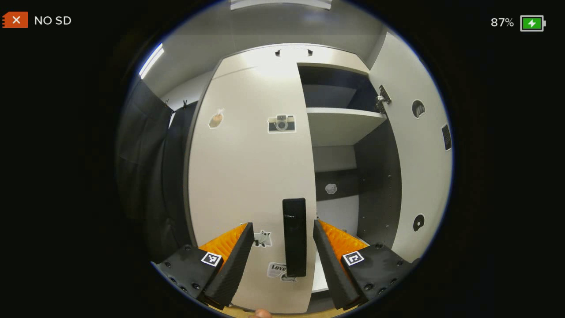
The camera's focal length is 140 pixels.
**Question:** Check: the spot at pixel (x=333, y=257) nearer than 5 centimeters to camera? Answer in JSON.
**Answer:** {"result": false}

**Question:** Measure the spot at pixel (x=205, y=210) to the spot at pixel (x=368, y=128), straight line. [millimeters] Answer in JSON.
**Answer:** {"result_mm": 501}

